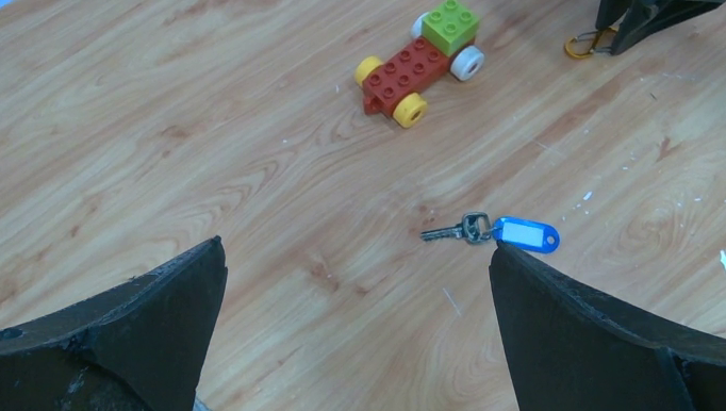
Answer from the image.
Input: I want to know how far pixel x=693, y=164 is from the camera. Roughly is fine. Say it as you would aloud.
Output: three hundred fifty millimetres
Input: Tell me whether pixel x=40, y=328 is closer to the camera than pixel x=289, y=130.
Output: yes
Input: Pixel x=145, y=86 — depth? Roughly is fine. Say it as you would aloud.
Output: four hundred fourteen millimetres
